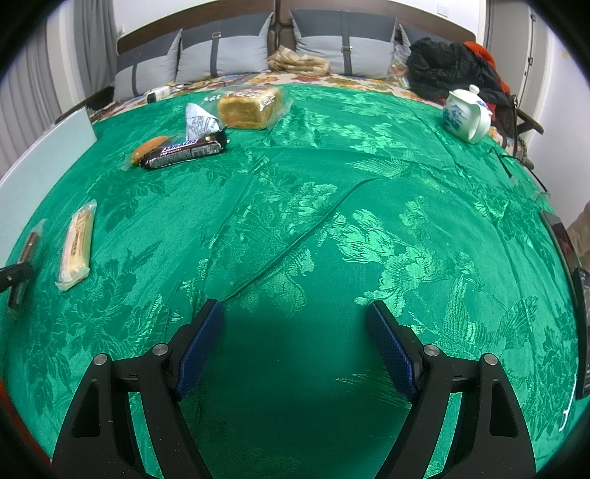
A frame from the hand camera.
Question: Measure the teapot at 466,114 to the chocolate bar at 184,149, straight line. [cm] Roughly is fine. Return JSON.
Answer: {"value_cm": 42}

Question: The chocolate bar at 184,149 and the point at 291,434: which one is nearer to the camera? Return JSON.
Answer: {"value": "point at 291,434"}

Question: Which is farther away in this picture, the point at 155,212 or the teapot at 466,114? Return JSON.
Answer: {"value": "teapot at 466,114"}

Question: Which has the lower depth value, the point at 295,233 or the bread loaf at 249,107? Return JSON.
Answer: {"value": "point at 295,233"}

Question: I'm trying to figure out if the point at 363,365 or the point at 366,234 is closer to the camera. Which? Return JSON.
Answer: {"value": "point at 363,365"}

